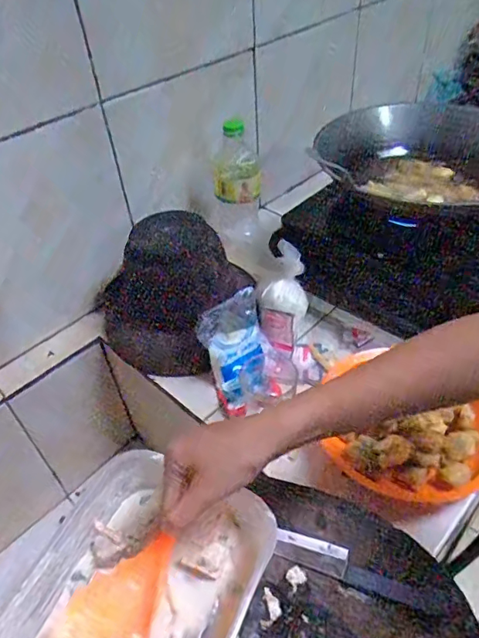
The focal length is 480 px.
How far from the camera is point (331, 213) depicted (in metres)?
0.686

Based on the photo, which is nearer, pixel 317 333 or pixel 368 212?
pixel 368 212

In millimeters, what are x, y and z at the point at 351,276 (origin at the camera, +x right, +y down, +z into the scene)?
(177, -66, 764)

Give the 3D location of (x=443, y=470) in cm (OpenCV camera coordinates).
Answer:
(22.8, 16.9, 54.1)

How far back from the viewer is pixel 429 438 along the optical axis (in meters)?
0.551

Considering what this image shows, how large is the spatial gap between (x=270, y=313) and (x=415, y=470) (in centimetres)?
27.4

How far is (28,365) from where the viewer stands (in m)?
0.706

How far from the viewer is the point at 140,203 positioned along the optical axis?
75.6cm

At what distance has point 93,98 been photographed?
0.621m

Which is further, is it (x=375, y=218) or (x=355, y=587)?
(x=375, y=218)

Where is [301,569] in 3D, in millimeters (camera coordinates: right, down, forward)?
(57, 228, 441)

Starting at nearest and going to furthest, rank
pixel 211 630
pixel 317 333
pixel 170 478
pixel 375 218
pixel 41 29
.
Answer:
pixel 170 478
pixel 211 630
pixel 41 29
pixel 375 218
pixel 317 333

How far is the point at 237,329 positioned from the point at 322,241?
0.665 ft

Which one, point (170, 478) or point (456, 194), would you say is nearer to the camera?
point (170, 478)

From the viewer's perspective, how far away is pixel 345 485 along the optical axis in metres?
0.543

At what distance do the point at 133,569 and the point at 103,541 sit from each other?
0.076 meters

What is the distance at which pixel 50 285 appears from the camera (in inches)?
27.63

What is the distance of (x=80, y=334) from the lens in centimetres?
72.8

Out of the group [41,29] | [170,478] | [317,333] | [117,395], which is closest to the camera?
[170,478]

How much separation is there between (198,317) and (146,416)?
32.1 centimetres

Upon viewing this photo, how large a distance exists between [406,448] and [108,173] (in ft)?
1.797

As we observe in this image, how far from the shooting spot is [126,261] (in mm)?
654

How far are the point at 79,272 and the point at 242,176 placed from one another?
28.5 cm
